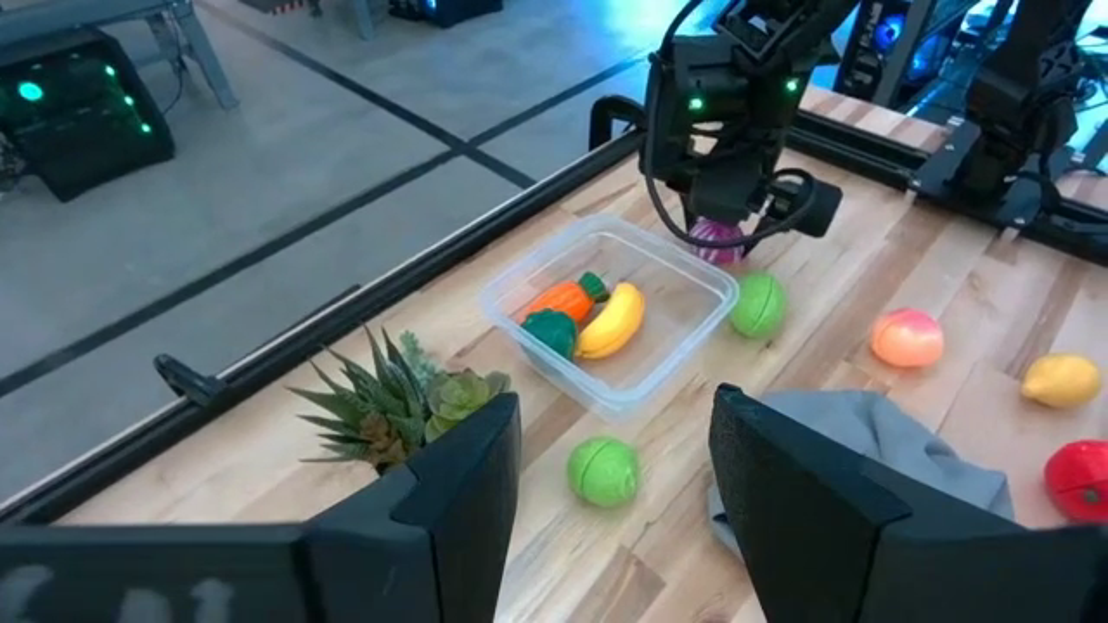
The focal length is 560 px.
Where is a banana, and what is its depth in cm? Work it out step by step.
Location: (601, 338)
Edges: (589, 358), (639, 291)
Span in the image = sqrt((639 - 589)**2 + (358 - 291)**2) = 84 px
Actual span ~ 7.8 cm
Depth = focal length * actual span / span in the image = 560 * 7.8 / 84 = 52.0 cm
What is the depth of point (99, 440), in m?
1.424
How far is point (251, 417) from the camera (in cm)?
47.4
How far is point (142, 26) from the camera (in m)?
2.537
